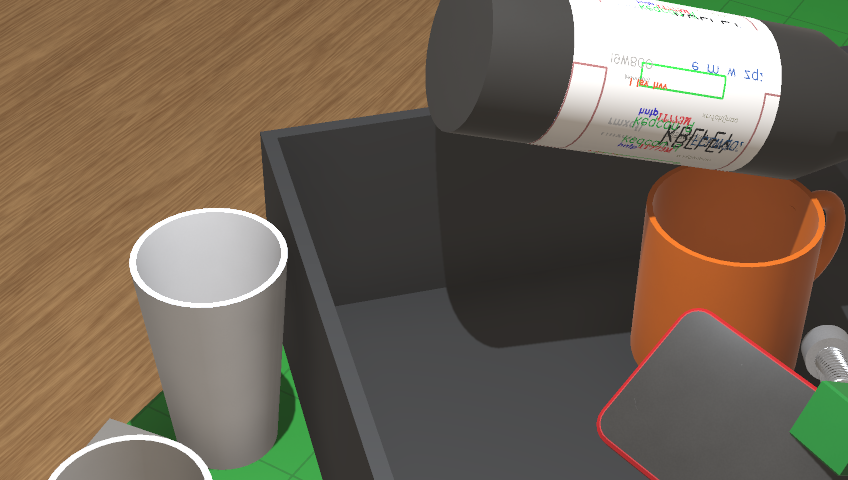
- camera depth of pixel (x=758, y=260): 83.3 centimeters
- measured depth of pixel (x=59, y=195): 242.6 centimeters
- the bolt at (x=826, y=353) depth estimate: 77.0 centimeters
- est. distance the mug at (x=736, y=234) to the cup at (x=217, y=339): 29.5 centimeters
